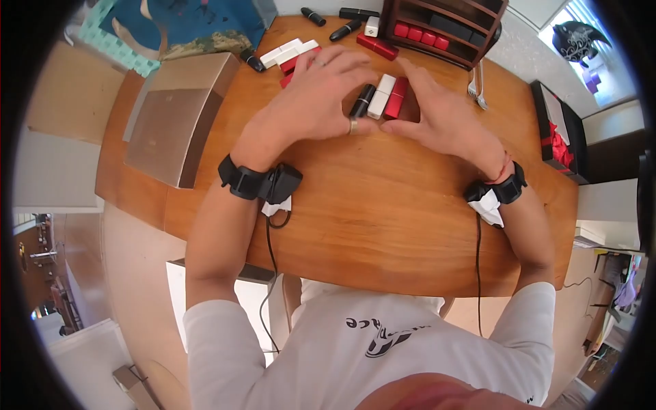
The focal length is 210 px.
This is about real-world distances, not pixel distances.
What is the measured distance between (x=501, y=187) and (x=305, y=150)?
0.29 m

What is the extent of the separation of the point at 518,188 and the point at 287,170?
1.008ft

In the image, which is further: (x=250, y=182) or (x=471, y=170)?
(x=471, y=170)

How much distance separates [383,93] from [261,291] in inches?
20.67

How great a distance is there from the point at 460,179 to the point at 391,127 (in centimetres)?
13.6

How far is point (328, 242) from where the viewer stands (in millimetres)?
293

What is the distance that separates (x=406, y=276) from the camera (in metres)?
0.29

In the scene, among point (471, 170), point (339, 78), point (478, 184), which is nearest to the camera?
point (339, 78)

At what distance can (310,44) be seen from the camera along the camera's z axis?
0.914 ft

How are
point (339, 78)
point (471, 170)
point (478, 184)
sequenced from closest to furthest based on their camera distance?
point (339, 78)
point (478, 184)
point (471, 170)

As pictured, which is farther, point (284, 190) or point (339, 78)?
point (284, 190)

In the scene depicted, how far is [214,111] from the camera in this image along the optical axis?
295mm

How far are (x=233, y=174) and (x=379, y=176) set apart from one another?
0.19 m

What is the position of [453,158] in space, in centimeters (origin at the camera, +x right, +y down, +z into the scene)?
(18.4, -7.1, 28.6)

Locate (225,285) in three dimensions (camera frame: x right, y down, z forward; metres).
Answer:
(-0.151, 0.112, 0.244)

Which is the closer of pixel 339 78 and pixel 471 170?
pixel 339 78

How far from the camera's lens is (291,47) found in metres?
0.28

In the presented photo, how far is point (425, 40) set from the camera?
0.23 metres

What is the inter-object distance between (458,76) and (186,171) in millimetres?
506

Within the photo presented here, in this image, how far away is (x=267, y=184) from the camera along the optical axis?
0.24 meters

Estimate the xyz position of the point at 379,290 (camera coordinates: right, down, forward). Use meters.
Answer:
(0.068, 0.132, 0.298)

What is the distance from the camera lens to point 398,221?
0.29 m

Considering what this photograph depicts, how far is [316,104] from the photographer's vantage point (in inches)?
8.17
